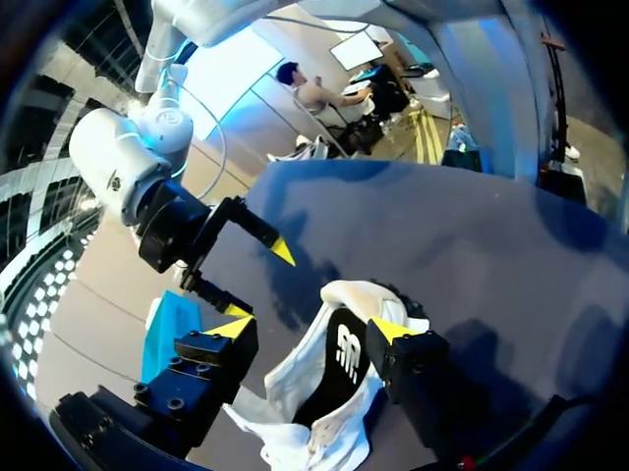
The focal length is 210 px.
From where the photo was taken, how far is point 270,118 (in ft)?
5.700

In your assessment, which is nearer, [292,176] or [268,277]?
[268,277]

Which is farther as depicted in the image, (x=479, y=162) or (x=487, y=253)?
(x=479, y=162)

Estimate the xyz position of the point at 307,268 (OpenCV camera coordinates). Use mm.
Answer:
(-11, 51, 377)

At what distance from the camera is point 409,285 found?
9.16 inches

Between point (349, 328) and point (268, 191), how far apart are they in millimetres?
653

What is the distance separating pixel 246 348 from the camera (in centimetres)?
8.8

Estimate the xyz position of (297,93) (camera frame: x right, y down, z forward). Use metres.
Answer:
(-0.136, -1.278, 1.480)

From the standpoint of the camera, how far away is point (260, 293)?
43.2cm

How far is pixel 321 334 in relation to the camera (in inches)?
7.50

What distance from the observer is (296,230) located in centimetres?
46.8

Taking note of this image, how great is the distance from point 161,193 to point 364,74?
2406 millimetres

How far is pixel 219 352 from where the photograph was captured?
0.064m

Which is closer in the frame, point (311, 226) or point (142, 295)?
point (311, 226)

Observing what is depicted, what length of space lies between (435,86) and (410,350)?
1.870 m

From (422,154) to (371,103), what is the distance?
68.0 cm

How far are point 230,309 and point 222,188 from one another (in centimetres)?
209.1

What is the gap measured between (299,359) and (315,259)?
211 mm

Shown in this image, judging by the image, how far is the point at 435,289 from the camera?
0.205 meters

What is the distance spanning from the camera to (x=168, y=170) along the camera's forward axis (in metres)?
0.196

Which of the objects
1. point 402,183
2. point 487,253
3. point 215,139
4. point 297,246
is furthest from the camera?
point 215,139

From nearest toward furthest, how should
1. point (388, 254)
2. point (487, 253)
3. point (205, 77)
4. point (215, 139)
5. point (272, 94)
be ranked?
point (487, 253) → point (388, 254) → point (205, 77) → point (272, 94) → point (215, 139)

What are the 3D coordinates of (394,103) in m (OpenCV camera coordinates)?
(0.899, -1.510, 1.799)
